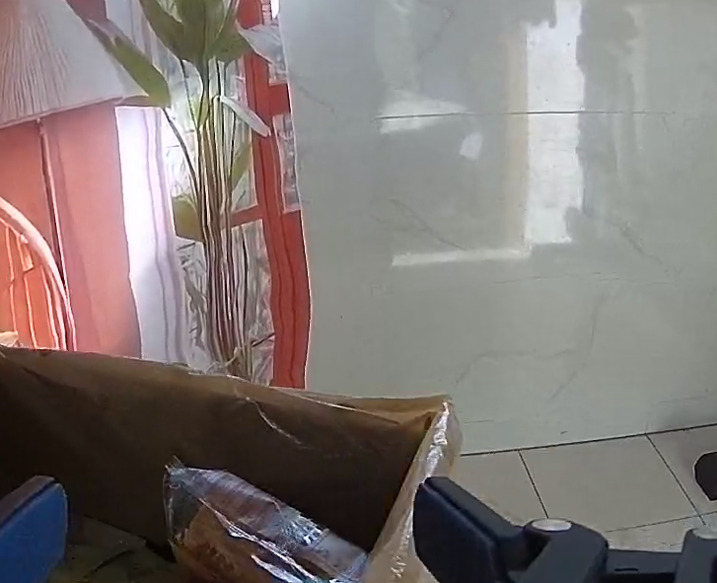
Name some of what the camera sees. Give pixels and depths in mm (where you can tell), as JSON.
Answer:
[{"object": "clear-wrapped reddish pack", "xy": [252, 536]}, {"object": "floor lamp", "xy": [35, 72], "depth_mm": 597}, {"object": "open brown cardboard box", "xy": [243, 417], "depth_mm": 336}]

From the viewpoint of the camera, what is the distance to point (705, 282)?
54.37 inches

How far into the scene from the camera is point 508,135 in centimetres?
123.8

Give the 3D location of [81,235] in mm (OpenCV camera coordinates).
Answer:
(-271, -57, 687)

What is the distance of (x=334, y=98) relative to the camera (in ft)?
3.853

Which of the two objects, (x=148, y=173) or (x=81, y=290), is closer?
(x=81, y=290)

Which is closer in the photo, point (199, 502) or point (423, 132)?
point (199, 502)

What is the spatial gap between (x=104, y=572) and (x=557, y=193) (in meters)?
1.102

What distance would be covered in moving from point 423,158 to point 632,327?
554 millimetres

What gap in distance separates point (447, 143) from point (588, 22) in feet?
1.102

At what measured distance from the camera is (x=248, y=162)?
0.975 metres

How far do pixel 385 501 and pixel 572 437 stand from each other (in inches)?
50.08

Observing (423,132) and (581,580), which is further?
(423,132)

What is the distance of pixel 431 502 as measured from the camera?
0.124m

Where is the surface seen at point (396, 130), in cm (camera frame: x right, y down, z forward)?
(6.8, -26.6, 120.9)

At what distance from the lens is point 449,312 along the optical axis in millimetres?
1345

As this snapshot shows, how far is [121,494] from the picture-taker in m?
0.372

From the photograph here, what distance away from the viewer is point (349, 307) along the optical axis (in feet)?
4.307
